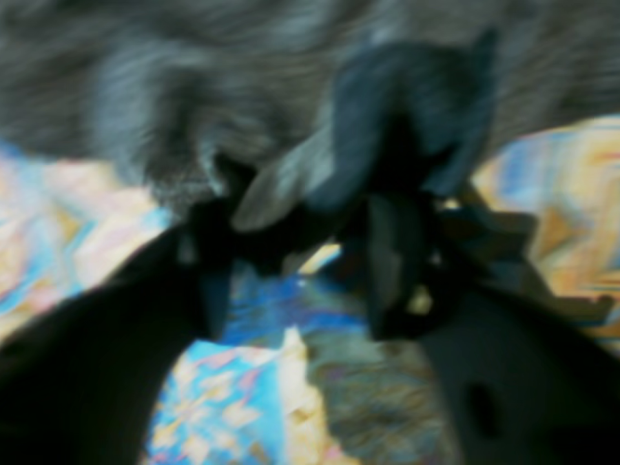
Operator: whats closer to the camera pixel <546, 193> or pixel <192, 437>
Robot: pixel <546, 193>
Operator: Pixel <248, 429> is less than 20 centimetres from camera, true? Answer yes or no.
Robot: yes
Operator: In this image, is pixel <568, 257> over 20 centimetres away from the camera? Answer yes or no.
Robot: no
Operator: Camera distance of pixel <564, 272>? (Unit: cm) Number only.
Robot: 12.1
Operator: Estimate how far from the lens pixel <559, 278> is. (Unit: cm) Number only.
Robot: 12.1
Operator: Tell me the distance from the viewpoint to pixel <212, 376>. (Unit: cm) Number only.
Robot: 14.2
